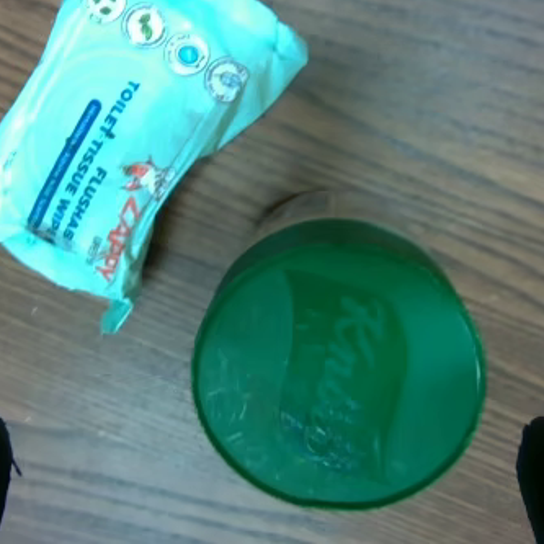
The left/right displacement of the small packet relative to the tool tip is 3.0 cm to the left.
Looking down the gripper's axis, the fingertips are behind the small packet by 10.2 cm.
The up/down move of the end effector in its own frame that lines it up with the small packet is 5.6 cm up.
